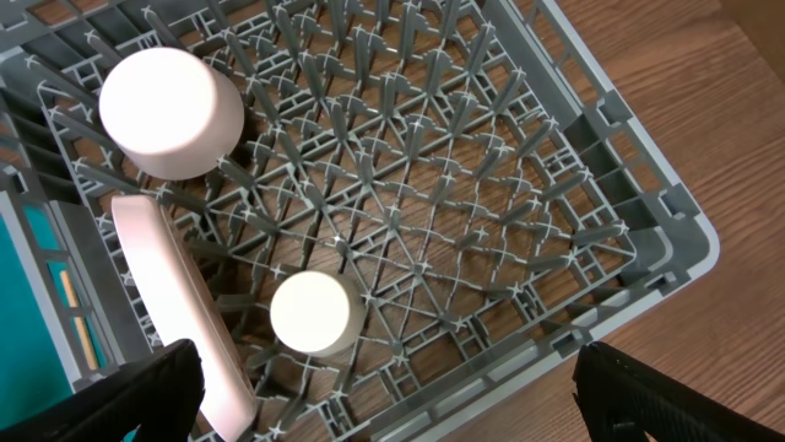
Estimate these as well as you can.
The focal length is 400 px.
### The grey dish rack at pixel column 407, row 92, left or right of the fingertips, and how much, in millimetres? Leave out the unit. Positive means left.
-17

### Tell me the distance from the viewpoint to the grey dish rack. (in millimetres) Leave out the unit.
425

